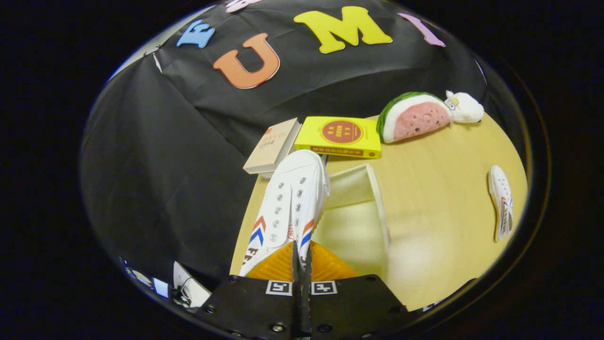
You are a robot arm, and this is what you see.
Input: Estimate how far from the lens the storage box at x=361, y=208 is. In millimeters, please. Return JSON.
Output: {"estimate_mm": 351}
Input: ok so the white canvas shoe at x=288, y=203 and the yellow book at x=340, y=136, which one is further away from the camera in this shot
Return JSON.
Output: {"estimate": "yellow book"}
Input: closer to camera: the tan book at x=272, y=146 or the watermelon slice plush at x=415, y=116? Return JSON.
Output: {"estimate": "watermelon slice plush"}
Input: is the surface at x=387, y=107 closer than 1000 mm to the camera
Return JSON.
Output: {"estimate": true}
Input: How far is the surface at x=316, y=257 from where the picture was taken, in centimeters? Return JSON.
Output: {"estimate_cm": 10.7}
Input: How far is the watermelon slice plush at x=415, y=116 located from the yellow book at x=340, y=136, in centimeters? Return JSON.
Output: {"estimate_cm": 25.9}
